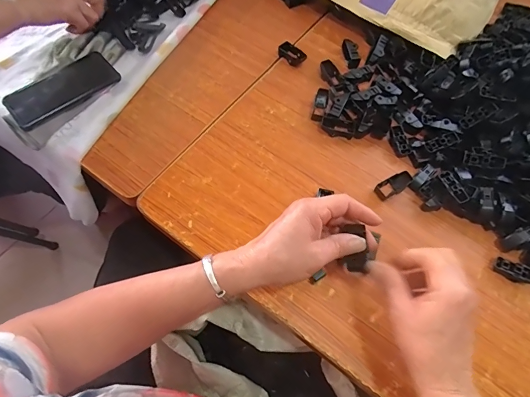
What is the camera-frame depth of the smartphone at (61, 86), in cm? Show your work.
Opposite edges: (11, 117), (109, 63)
True size across the line of sight: about 17.2 cm
Apparent size = sqrt((109 - 11)^2 + (117 - 63)^2) = 112 px
Focal length: about 360 px
Distance = focal length * true size / apparent size = 360 * 17.2 / 112 = 55.3 cm
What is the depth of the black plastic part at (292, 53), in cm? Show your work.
Opposite edges: (279, 45), (302, 62)
True size across the line of sight: about 4.7 cm
Apparent size = sqrt((302 - 279)^2 + (62 - 45)^2) = 29 px
Distance = focal length * true size / apparent size = 360 * 4.7 / 29 = 58.3 cm
